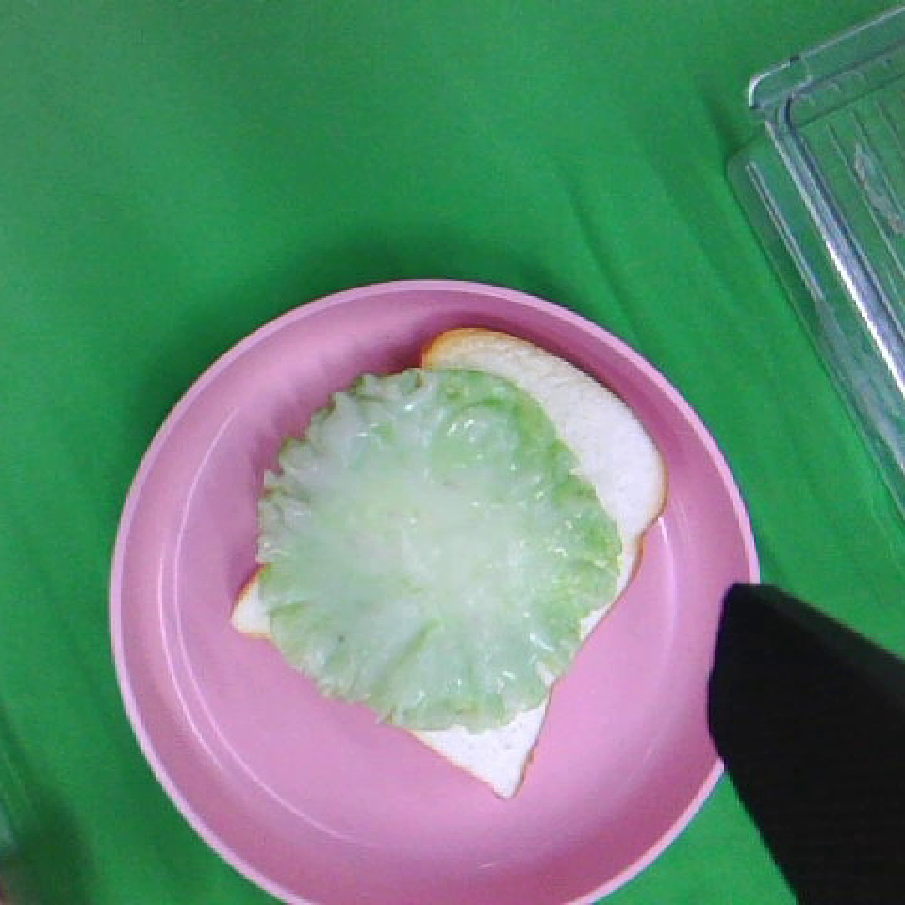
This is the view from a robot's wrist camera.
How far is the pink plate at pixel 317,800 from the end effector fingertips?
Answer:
approx 21.5 cm
